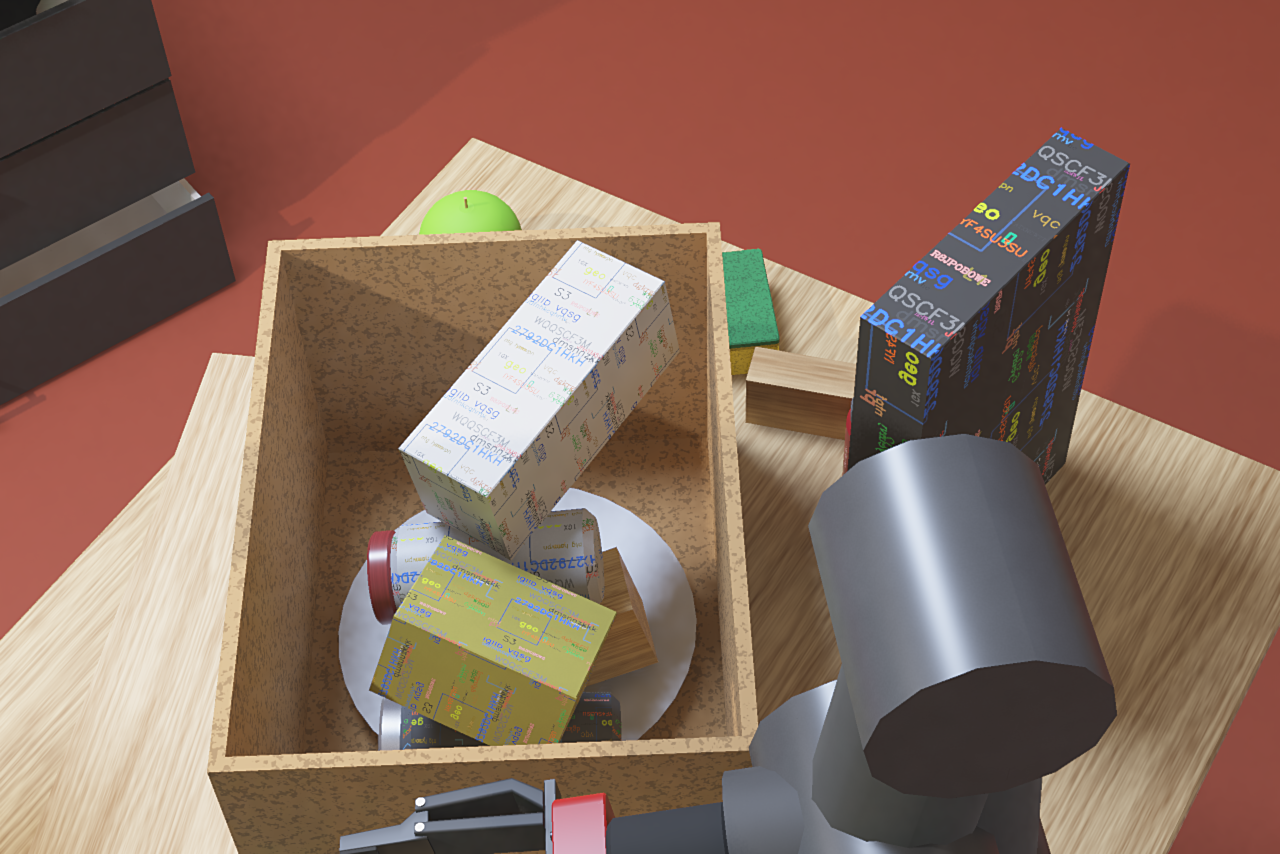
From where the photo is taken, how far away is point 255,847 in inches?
46.47

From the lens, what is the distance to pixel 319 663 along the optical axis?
1410 millimetres

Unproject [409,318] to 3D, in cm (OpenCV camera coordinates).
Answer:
(-15.9, -7.5, 141.4)

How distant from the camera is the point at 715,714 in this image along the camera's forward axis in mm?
1376

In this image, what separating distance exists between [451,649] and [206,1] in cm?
202.1

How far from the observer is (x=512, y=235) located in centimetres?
136.0

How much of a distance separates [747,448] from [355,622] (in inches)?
12.66

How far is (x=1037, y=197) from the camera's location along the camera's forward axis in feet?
4.115

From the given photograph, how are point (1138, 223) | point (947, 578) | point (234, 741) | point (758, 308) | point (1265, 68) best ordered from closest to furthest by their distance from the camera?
point (947, 578), point (234, 741), point (758, 308), point (1138, 223), point (1265, 68)

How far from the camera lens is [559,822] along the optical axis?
1005 mm

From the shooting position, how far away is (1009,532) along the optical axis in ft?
2.799

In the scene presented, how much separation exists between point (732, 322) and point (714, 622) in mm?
252

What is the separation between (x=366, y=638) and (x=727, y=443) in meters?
0.317

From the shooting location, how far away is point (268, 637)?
4.127ft

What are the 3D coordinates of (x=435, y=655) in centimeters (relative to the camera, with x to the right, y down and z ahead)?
(-11.8, 13.2, 118.4)

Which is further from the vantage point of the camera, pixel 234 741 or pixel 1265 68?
pixel 1265 68

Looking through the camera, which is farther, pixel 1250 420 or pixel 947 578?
pixel 1250 420
